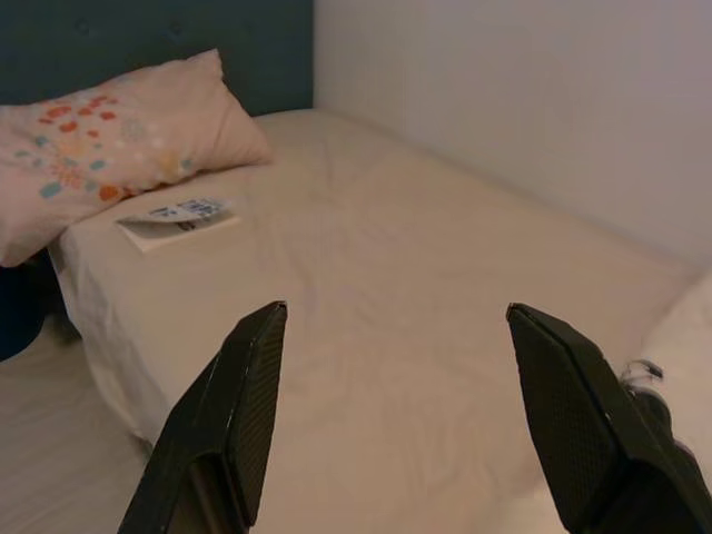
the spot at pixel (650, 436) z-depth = 6.8 cm
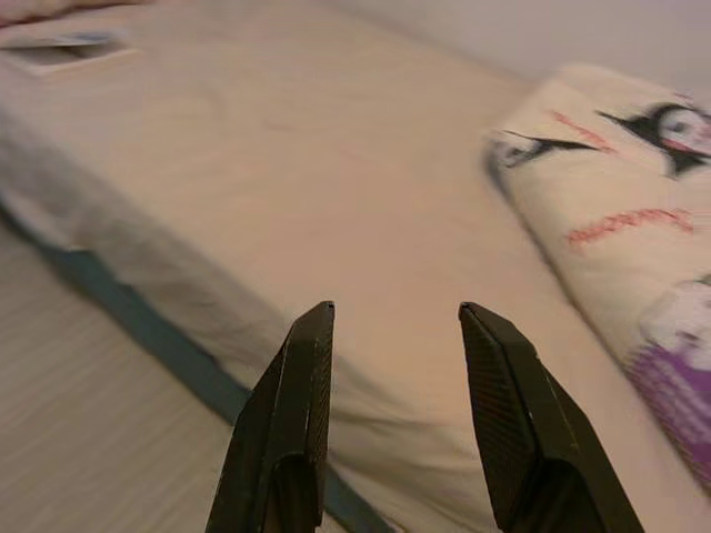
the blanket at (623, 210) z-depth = 51.8 cm
